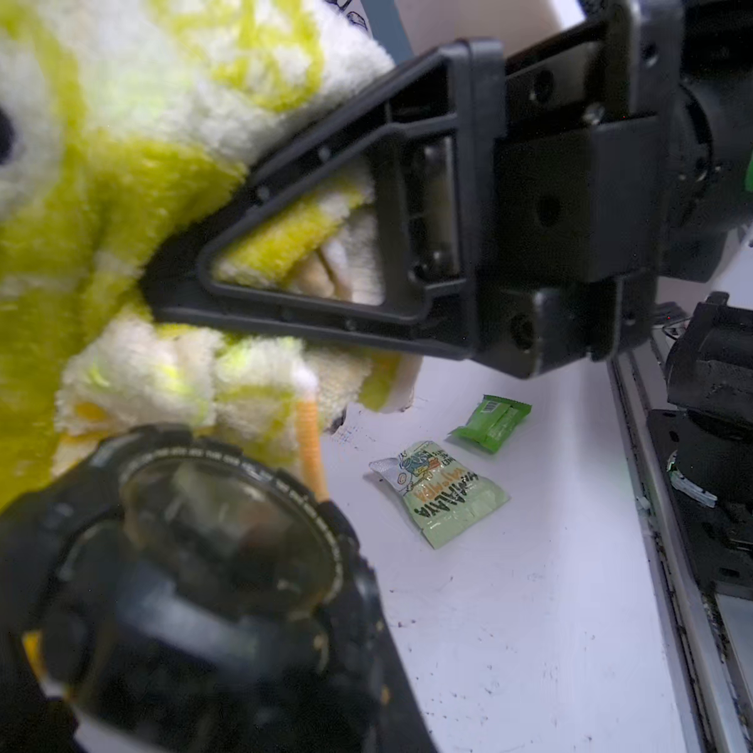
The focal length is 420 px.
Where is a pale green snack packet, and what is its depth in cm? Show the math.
Position in the image: (449, 497)
Edge pixels: (411, 445), (472, 523)
Size in the image = √((472 - 411)² + (523 - 445)²) = 99 px
Actual size ≈ 9.5 cm
Distance from the camera = focal length × actual size / size in the image = 420 × 9.5 / 99 = 40.3 cm
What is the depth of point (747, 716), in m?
0.235
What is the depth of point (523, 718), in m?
0.243
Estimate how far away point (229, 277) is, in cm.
9.4
